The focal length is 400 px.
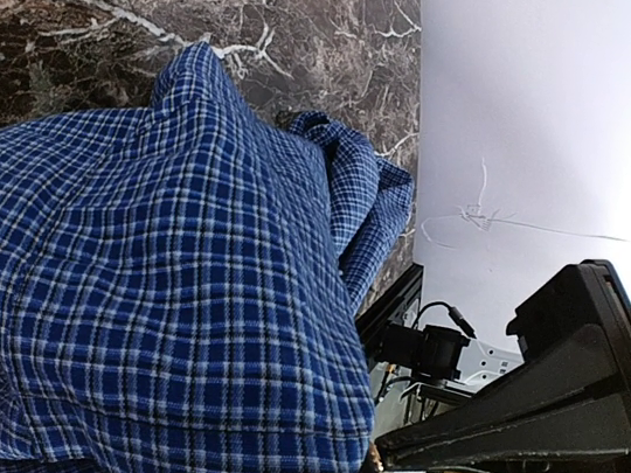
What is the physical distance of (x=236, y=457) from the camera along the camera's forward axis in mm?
72

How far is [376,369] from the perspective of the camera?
0.61 m

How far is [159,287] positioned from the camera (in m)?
0.09

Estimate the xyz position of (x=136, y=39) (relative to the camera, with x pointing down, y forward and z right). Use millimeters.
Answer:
(-116, 200, -105)

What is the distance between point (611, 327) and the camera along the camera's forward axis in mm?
108

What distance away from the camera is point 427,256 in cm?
76.4

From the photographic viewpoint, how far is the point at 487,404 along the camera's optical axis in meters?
0.10

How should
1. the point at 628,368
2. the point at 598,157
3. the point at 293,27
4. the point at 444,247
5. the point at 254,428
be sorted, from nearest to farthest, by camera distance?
the point at 254,428, the point at 628,368, the point at 293,27, the point at 598,157, the point at 444,247

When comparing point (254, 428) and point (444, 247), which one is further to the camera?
point (444, 247)

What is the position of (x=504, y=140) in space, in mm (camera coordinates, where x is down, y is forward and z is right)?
(-164, 615, 318)

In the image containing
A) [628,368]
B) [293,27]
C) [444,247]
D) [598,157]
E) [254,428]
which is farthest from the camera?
[444,247]

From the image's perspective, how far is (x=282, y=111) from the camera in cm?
32.7

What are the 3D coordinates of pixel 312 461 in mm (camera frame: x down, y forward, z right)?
(45, 72, -1)

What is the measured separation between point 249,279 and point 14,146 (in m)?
0.10

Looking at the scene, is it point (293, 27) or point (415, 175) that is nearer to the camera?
point (293, 27)

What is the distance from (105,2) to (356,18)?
303 mm

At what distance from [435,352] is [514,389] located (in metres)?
0.46

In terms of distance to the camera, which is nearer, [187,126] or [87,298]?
[87,298]

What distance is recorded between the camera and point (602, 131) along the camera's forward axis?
0.52 metres

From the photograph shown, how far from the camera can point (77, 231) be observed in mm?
100

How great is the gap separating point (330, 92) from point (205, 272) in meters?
0.33

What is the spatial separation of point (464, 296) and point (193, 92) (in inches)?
28.23

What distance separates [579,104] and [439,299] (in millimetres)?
461
